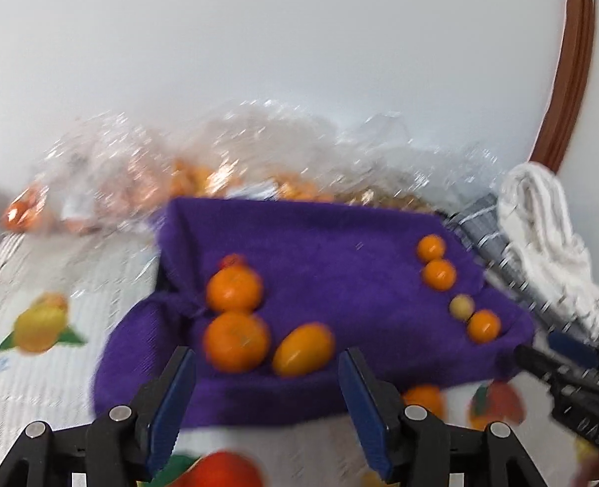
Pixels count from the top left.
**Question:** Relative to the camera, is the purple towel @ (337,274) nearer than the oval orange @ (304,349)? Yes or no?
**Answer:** no

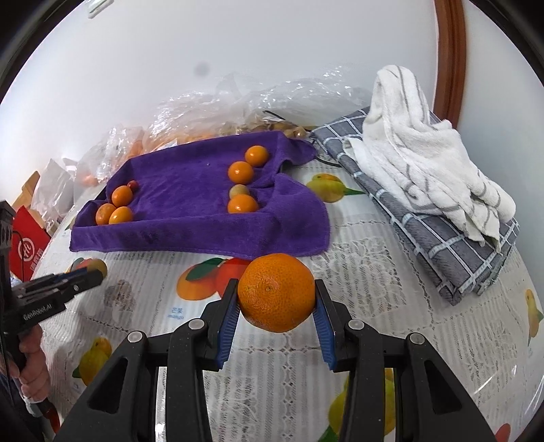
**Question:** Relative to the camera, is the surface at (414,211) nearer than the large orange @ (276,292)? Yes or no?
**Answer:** no

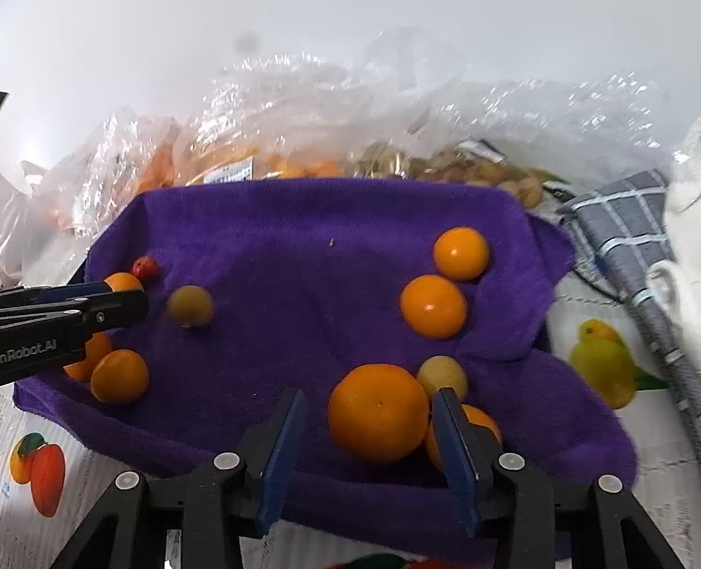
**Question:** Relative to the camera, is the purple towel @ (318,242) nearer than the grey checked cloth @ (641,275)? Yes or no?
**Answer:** no

